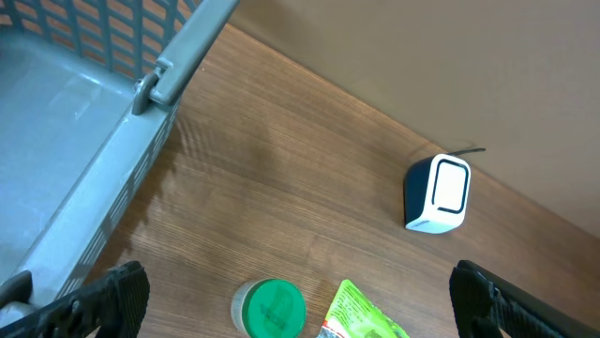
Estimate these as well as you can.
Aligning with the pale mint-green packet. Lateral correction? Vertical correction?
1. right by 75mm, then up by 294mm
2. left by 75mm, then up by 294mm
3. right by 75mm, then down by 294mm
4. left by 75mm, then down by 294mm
3
